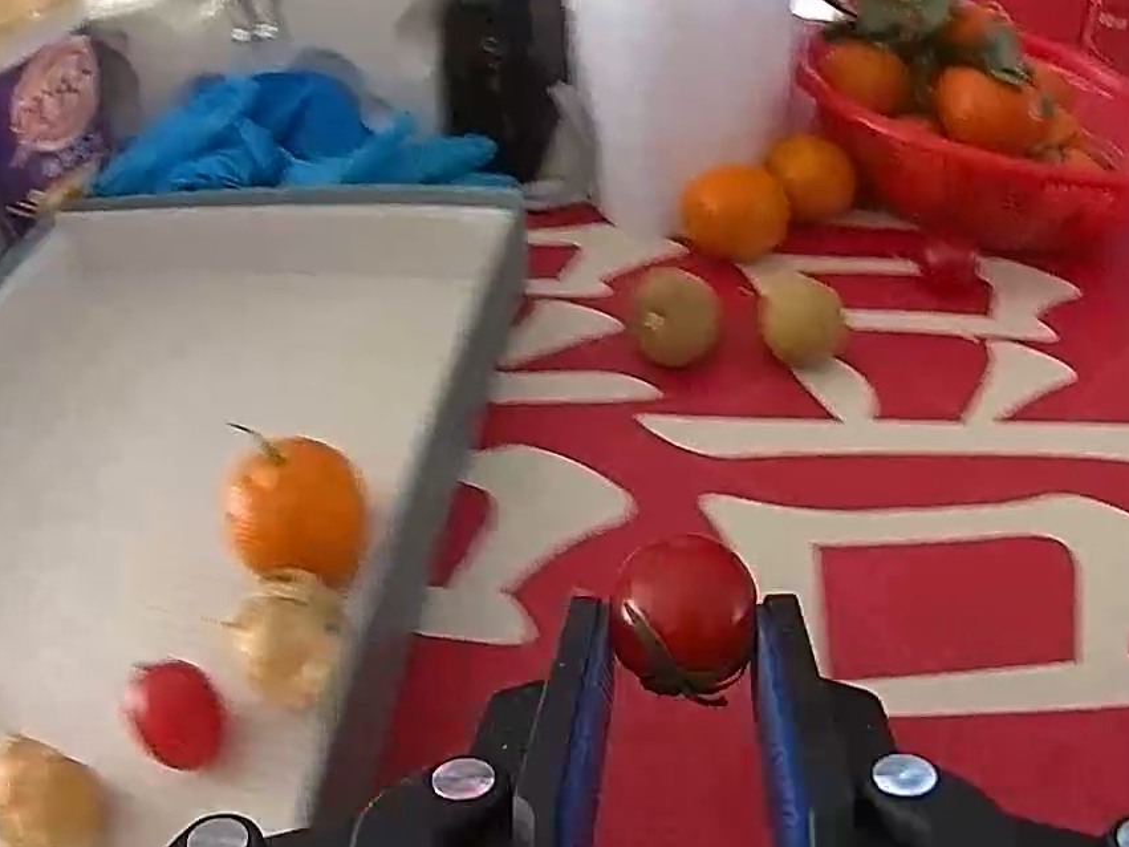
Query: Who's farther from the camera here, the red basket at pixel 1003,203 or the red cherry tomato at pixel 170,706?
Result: the red basket
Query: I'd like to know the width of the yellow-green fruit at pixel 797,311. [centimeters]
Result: ~2.4 cm
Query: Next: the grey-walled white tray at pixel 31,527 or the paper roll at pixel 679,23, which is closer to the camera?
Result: the grey-walled white tray
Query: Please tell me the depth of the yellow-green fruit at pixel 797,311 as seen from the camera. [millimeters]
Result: ~229 mm
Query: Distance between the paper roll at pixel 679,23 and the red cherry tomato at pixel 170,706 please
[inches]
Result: ~9.2 in
